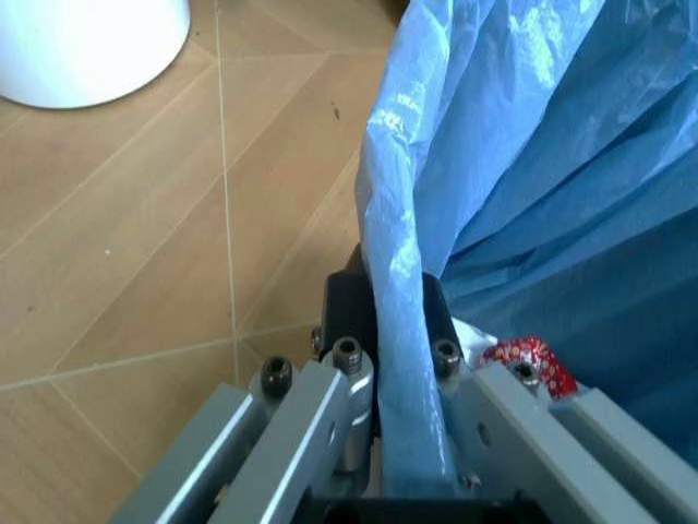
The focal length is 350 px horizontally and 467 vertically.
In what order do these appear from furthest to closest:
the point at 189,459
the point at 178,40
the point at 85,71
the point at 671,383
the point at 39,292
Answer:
the point at 178,40 > the point at 85,71 > the point at 39,292 > the point at 671,383 > the point at 189,459

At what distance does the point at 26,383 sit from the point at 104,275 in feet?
0.38

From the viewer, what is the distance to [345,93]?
0.63 m

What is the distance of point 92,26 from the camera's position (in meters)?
0.48

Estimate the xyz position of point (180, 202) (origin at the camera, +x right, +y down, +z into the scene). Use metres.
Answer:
(-0.235, -0.067, 0.498)

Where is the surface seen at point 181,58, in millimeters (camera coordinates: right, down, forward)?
(-289, -273, 614)

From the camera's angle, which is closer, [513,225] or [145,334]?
[513,225]

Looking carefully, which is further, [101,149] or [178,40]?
[178,40]

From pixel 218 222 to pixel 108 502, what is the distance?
0.893ft

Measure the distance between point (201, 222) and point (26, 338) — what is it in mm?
217

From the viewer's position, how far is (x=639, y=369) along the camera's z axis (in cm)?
18.3

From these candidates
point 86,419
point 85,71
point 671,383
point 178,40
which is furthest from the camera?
point 178,40

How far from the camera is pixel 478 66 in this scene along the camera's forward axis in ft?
0.47

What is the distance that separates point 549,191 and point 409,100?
0.399ft

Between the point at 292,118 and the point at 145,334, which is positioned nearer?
the point at 145,334

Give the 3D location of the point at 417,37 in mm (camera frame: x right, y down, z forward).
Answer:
(21, -51, 104)

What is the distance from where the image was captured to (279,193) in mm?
525

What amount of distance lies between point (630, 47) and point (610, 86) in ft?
0.04

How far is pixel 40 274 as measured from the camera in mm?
433

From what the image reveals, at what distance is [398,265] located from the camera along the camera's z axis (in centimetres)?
8.9

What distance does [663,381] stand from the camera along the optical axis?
17.7 cm

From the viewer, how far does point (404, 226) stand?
9.2cm

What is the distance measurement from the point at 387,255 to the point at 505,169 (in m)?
0.12
